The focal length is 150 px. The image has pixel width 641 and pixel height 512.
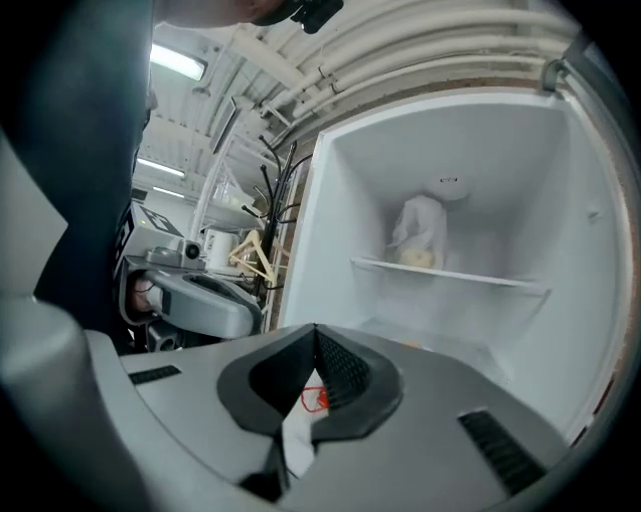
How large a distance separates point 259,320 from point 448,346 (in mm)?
598

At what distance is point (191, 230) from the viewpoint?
0.703 meters

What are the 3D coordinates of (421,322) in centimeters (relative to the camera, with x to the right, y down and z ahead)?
(35.1, 23.4, 45.2)

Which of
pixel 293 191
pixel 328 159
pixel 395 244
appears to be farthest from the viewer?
pixel 293 191

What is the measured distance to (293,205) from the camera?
29.05 inches

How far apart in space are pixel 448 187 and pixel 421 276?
1.047 ft

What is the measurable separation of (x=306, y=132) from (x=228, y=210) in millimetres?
1178

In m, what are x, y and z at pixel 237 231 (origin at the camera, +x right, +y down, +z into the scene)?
(-1.070, -0.311, 1.820)

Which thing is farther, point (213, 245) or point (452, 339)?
point (213, 245)

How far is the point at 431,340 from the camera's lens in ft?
1.364

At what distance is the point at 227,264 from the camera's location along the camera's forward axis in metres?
1.083

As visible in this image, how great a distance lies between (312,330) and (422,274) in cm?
53.4

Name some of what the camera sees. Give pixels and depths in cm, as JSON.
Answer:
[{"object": "crumpled whitish bag", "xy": [421, 235], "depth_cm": 35.2}]

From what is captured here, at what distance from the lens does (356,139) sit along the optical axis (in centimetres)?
24.3

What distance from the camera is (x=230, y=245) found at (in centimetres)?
109.1

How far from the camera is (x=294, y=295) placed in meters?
0.257

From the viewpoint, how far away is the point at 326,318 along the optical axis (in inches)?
12.71

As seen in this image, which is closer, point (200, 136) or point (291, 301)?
point (291, 301)
